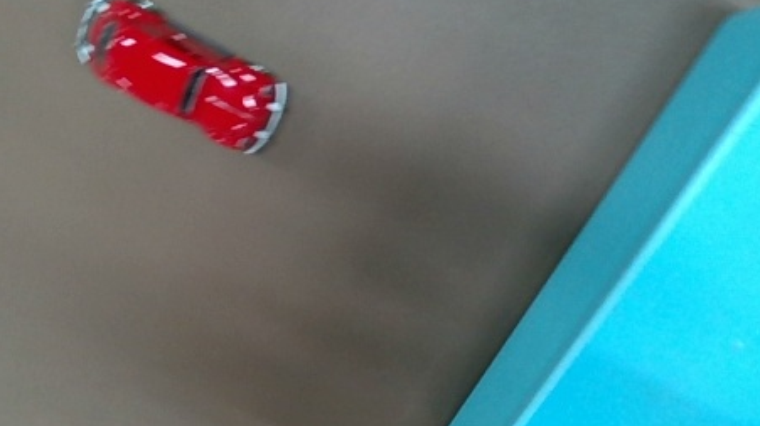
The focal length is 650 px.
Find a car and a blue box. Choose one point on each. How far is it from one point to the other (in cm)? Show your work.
Car: pixel (137, 51), depth ≈ 33.7 cm
Blue box: pixel (669, 410), depth ≈ 39.2 cm
Gap across the image ≈ 36.4 cm
Depth gap = 39.2 − 33.7 = 5.5 cm
Total distance = √(gap across the image² + depth gap²) = √(36.4² + 5.5²) = 36.8 cm
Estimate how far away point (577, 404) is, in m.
0.399
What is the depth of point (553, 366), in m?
0.293
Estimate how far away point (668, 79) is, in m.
0.334
